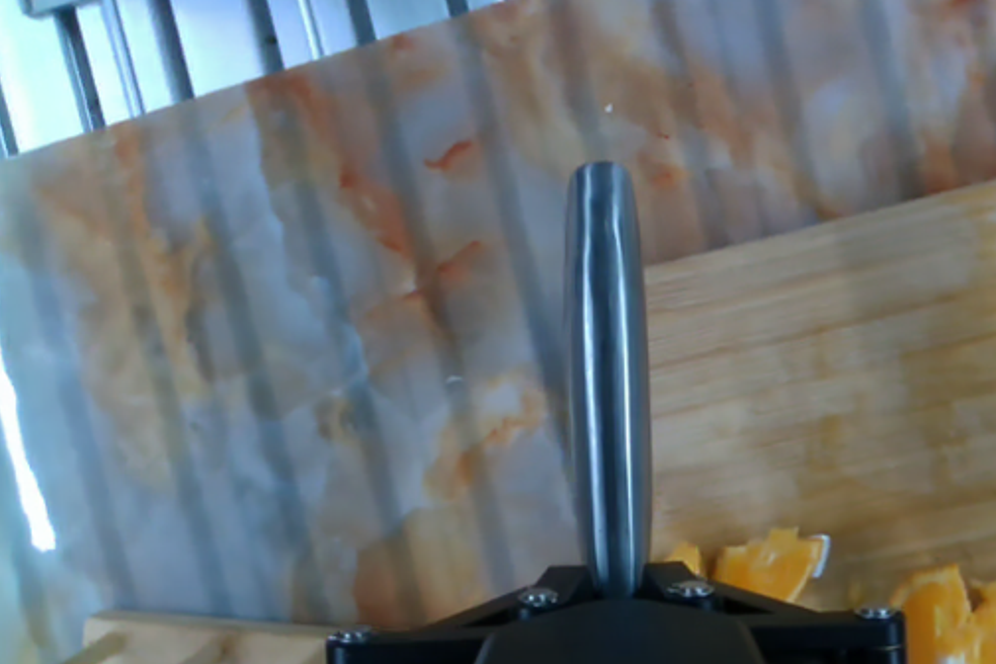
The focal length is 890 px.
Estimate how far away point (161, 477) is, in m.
0.383
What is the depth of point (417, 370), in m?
0.375
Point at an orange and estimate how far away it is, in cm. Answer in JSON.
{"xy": [767, 568], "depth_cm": 32.7}
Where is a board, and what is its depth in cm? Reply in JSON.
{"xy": [953, 364], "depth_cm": 34.7}
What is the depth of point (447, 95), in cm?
36.9
